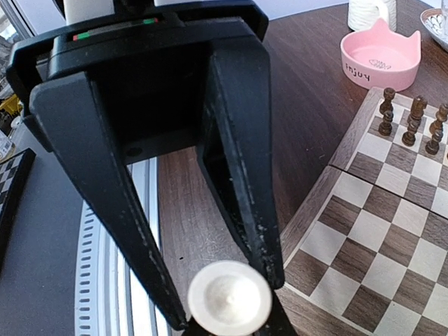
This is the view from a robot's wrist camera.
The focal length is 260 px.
Operator: Across and up/down, how far is the pink cat bowl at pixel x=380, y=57 from where the TCP is pointing in millimetres? Answer in a sentence.
Robot: The offset is 234 millimeters right and 86 millimeters up.
Operator: fingertips—the pawn at pixel x=385, y=127 distance in millimetres? Tell me briefly.
Robot: Something like 232 millimeters.
Operator: Moving forward 450 millimeters along where it's aimed, does the hand stay short of the pink cat bowl? Yes or no?
Robot: No.
